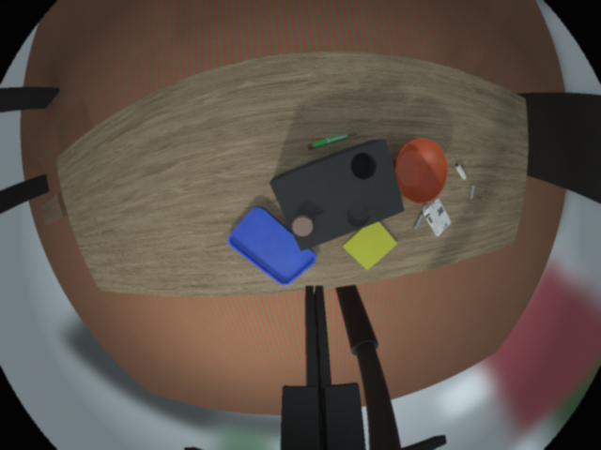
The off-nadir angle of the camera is 21 deg.
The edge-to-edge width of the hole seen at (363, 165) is 1.7in.
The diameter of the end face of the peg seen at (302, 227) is 1.3in.
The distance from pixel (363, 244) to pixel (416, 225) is 5.0in.
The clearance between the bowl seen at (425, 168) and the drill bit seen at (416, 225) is 1.1in.
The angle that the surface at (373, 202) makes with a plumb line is 89 deg.
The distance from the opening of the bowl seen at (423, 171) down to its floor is 1.6in.
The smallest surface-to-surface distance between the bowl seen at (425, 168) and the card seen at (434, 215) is 2.0in.
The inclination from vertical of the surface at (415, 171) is 90 deg.
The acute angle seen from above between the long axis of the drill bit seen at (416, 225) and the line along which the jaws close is 71 deg.
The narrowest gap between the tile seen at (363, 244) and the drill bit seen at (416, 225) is 2.0in.
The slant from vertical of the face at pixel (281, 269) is 90 deg.
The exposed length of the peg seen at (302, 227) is 0.5in.
